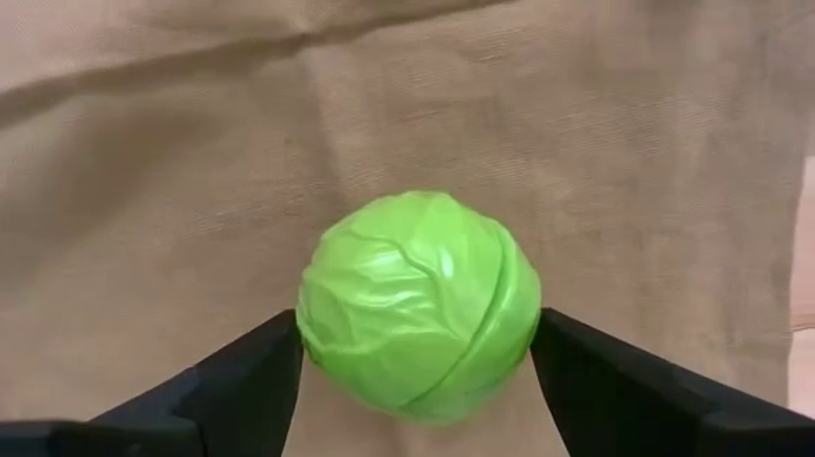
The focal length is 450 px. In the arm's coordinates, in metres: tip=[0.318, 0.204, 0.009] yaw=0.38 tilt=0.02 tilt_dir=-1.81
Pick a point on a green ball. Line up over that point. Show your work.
Green ball: pixel (419, 299)
Spot straight below the gripper: (423, 326)
Error right in the picture ≈ -0.003 m
Error up in the picture ≈ 0.017 m
Picture right, in the arm's axes = (cos(yaw), sin(yaw)) = (cos(0.38), sin(0.38)) = (0.929, 0.371)
Picture up, in the arm's axes = (-sin(yaw), cos(yaw)) = (-0.371, 0.929)
Move = error right * picture right + error up * picture up = -0.003 * (0.929, 0.371) + 0.017 * (-0.371, 0.929) = (-0.009, 0.015) m
Target = tip + move = (0.318, 0.204) + (-0.009, 0.015) = (0.309, 0.219) m
Distance to move = sqrt((-0.009)^2 + 0.015^2) = 0.017 m
Lined up to begin with (within 0.02 m)? 0.017 < 0.02, so yes
